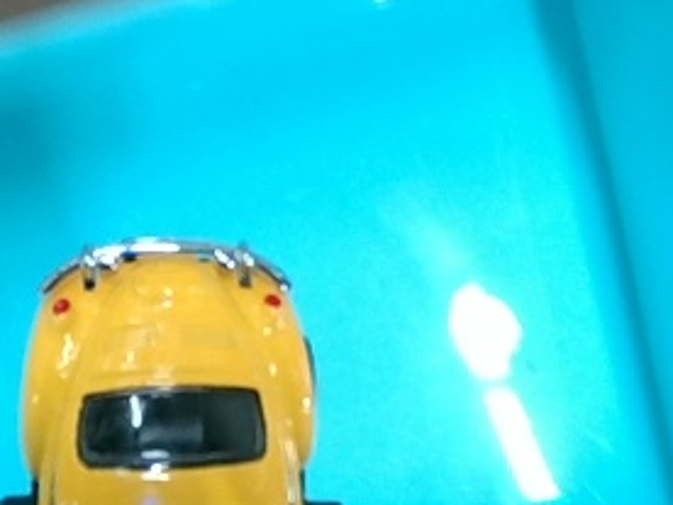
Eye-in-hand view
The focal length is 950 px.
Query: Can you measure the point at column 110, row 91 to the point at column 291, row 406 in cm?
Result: 15.9cm or so.
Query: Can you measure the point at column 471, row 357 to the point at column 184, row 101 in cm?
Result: 12.2cm or so.
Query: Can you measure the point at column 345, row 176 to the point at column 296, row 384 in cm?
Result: 14.9cm or so.
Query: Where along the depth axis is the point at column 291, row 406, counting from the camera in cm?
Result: It's about 14.8cm away.
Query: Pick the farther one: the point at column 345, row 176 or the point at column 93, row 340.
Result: The point at column 345, row 176, by depth.
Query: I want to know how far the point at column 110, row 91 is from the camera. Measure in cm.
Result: The camera is 27.6cm from the point at column 110, row 91.
